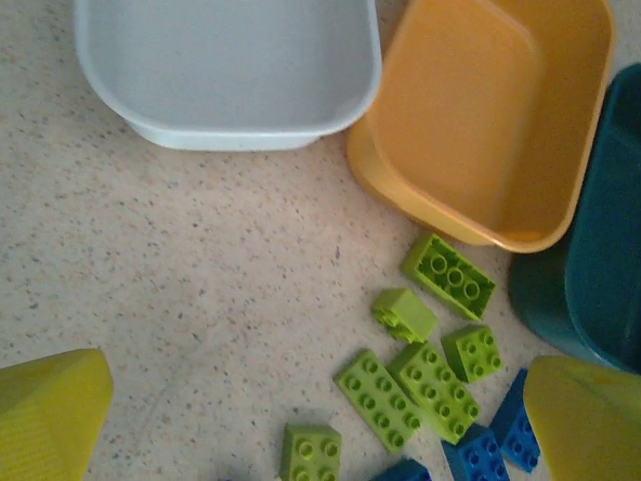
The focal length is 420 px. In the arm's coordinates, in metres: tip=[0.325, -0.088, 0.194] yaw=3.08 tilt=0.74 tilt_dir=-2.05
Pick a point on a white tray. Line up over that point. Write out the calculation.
White tray: pixel (218, 55)
Spot straight below the gripper: (215, 328)
Offset right in the image ~ -0.008 m
Offset up in the image ~ 0.182 m
Image right, in the arm's axes = (cos(yaw), sin(yaw)) = (cos(3.08), sin(3.08)) = (-0.998, 0.062)
Image up, in the arm's axes = (-sin(yaw), cos(yaw)) = (-0.062, -0.998)
Move = offset right * image right + offset up * image up = -0.008 * (-0.998, 0.062) + 0.182 * (-0.062, -0.998) = (-0.003, -0.182) m
Goal = tip + move = (0.325, -0.088) + (-0.003, -0.182) = (0.322, -0.270) m
Distance to move = sqrt((-0.003)**2 + (-0.182)**2) = 0.182 m
Already lined up (within 0.02 m)? 0.182 >= 0.02, so no
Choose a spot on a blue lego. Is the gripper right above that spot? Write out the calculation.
Blue lego: pixel (511, 427)
Spot straight below the gripper: (215, 328)
Offset right in the image ~ 0.208 m
Offset up in the image ~ -0.069 m
Image right, in the arm's axes = (cos(yaw), sin(yaw)) = (cos(3.08), sin(3.08)) = (-0.998, 0.062)
Image up, in the arm's axes = (-sin(yaw), cos(yaw)) = (-0.062, -0.998)
Move = offset right * image right + offset up * image up = 0.208 * (-0.998, 0.062) + (-0.069) * (-0.062, -0.998) = (-0.203, 0.082) m
Goal = tip + move = (0.325, -0.088) + (-0.203, 0.082) = (0.122, -0.006) m
Distance to move = sqrt((-0.203)**2 + 0.082**2) = 0.219 m
Lined up (within 0.02 m)? 0.219 >= 0.02, so no
